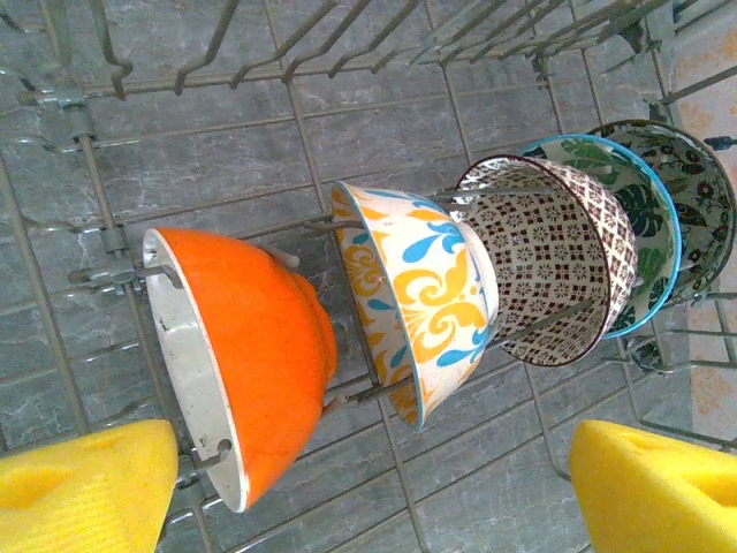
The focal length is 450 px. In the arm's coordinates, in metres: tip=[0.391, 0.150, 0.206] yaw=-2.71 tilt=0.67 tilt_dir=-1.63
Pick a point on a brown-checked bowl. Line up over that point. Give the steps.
Brown-checked bowl: pixel (559, 252)
Going straight down, the gripper lands at: (303, 395)
Error right in the picture: about 0.169 m
Error up in the picture: about 0.071 m
Picture right, in the arm's axes = (cos(yaw), sin(yaw)) = (cos(-2.71), sin(-2.71)) = (-0.908, -0.418)
Picture up, in the arm's axes = (-sin(yaw), cos(yaw)) = (0.418, -0.908)
Move = error right * picture right + error up * picture up = 0.169 * (-0.908, -0.418) + 0.071 * (0.418, -0.908) = (-0.124, -0.135) m
Target = tip + move = (0.391, 0.150) + (-0.124, -0.135) = (0.267, 0.015) m
Length of the move = sqrt((-0.124)^2 + (-0.135)^2) = 0.183 m
Lined up before moving (within 0.02 m)? 0.183 >= 0.02, so no
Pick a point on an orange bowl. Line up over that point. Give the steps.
Orange bowl: pixel (259, 346)
Going straight down, the gripper lands at: (303, 395)
Error right in the picture: about -0.016 m
Error up in the picture: about 0.017 m
Picture right, in the arm's axes = (cos(yaw), sin(yaw)) = (cos(-2.71), sin(-2.71)) = (-0.908, -0.418)
Picture up, in the arm's axes = (-sin(yaw), cos(yaw)) = (0.418, -0.908)
Move = error right * picture right + error up * picture up = -0.016 * (-0.908, -0.418) + 0.017 * (0.418, -0.908) = (0.022, -0.009) m
Target = tip + move = (0.391, 0.150) + (0.022, -0.009) = (0.413, 0.141) m
Length of the move = sqrt(0.022^2 + (-0.009)^2) = 0.024 m
Lined up before moving (within 0.02 m)? 0.024 >= 0.02, so no
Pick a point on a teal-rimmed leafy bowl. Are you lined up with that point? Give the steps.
Teal-rimmed leafy bowl: pixel (643, 225)
Going straight down, the gripper lands at: (303, 395)
Error right in the picture: about 0.183 m
Error up in the picture: about 0.079 m
Picture right, in the arm's axes = (cos(yaw), sin(yaw)) = (cos(-2.71), sin(-2.71)) = (-0.908, -0.418)
Picture up, in the arm's axes = (-sin(yaw), cos(yaw)) = (0.418, -0.908)
Move = error right * picture right + error up * picture up = 0.183 * (-0.908, -0.418) + 0.079 * (0.418, -0.908) = (-0.133, -0.148) m
Target = tip + move = (0.391, 0.150) + (-0.133, -0.148) = (0.258, 0.002) m
Length of the move = sqrt((-0.133)^2 + (-0.148)^2) = 0.199 m
Lined up (within 0.02 m)? 0.199 >= 0.02, so no
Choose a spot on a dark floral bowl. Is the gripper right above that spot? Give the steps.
Dark floral bowl: pixel (696, 190)
Going straight down, the gripper lands at: (303, 395)
Error right in the picture: about 0.223 m
Error up in the picture: about 0.101 m
Picture right, in the arm's axes = (cos(yaw), sin(yaw)) = (cos(-2.71), sin(-2.71)) = (-0.908, -0.418)
Picture up, in the arm's axes = (-sin(yaw), cos(yaw)) = (0.418, -0.908)
Move = error right * picture right + error up * picture up = 0.223 * (-0.908, -0.418) + 0.101 * (0.418, -0.908) = (-0.160, -0.185) m
Target = tip + move = (0.391, 0.150) + (-0.160, -0.185) = (0.231, -0.035) m
Length of the move = sqrt((-0.160)^2 + (-0.185)^2) = 0.245 m
Lined up (within 0.02 m)? 0.245 >= 0.02, so no
